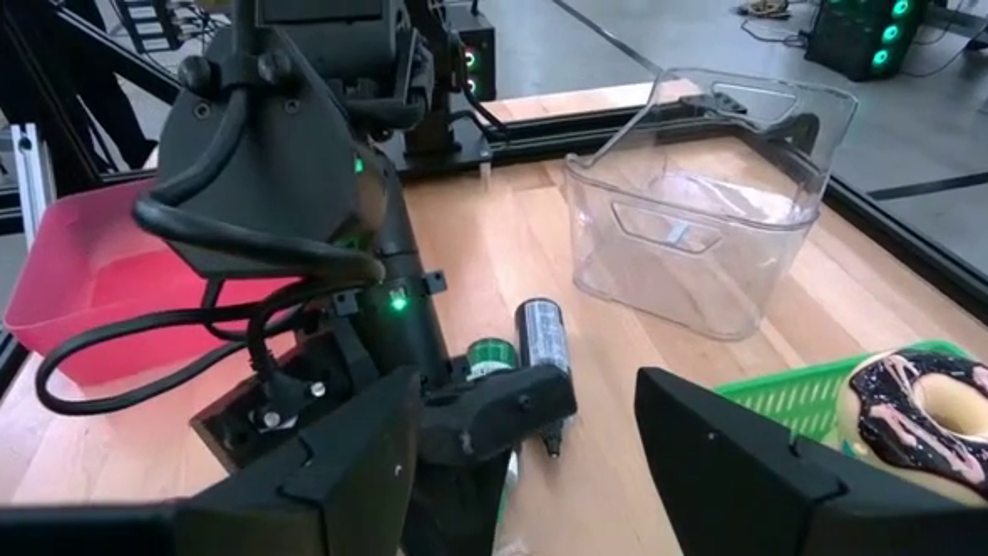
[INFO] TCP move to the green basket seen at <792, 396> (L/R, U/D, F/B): Right 6.4 inches; down 4.1 inches; forward 6.7 inches.
